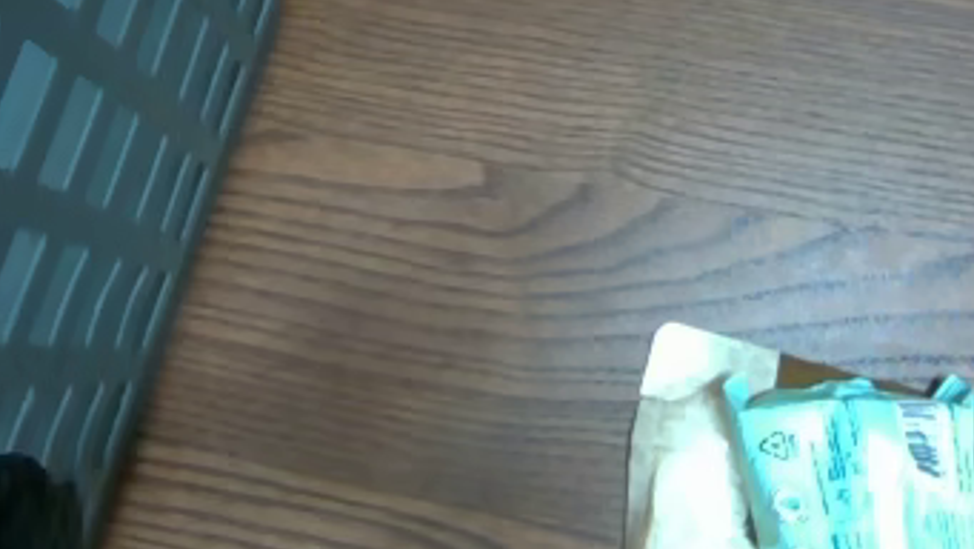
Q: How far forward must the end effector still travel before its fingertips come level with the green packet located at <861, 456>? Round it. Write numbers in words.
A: Fifteen centimetres.
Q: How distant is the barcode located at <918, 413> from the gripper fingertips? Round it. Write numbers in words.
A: Twenty-four centimetres.
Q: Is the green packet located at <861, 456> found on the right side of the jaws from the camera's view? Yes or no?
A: Yes.
